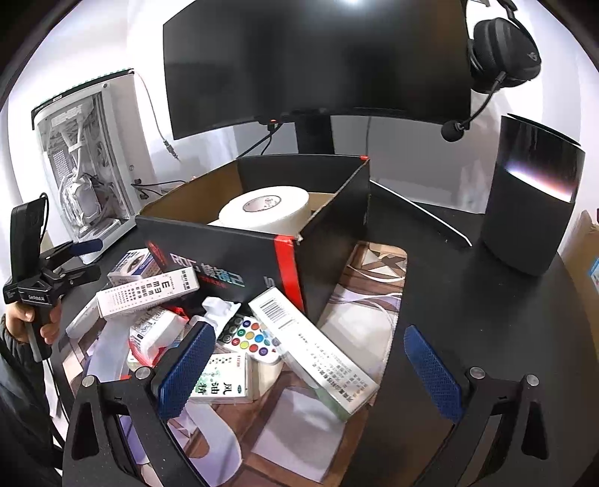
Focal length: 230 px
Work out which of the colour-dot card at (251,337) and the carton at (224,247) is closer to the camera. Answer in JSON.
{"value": "carton"}

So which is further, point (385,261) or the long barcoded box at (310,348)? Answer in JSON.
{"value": "point (385,261)"}

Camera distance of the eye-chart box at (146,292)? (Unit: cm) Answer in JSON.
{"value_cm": 17.1}

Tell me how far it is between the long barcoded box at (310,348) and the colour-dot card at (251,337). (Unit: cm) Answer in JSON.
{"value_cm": 9.5}

